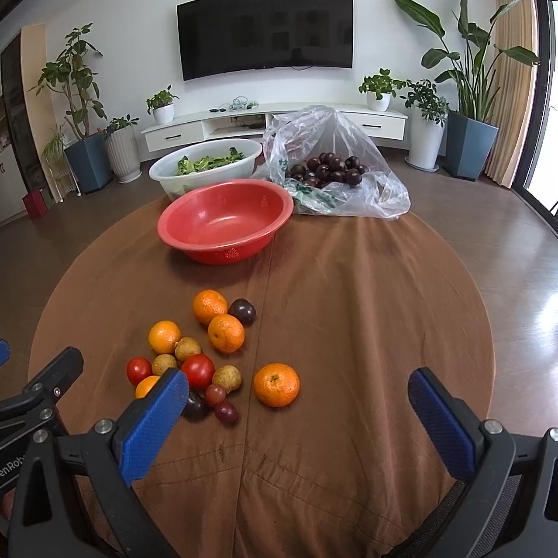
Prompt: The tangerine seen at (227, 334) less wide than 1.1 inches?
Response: No

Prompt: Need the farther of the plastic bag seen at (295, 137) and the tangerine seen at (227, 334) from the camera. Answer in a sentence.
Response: The plastic bag is deeper.

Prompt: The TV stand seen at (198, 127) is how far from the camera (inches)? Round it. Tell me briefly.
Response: Close to 65 inches.

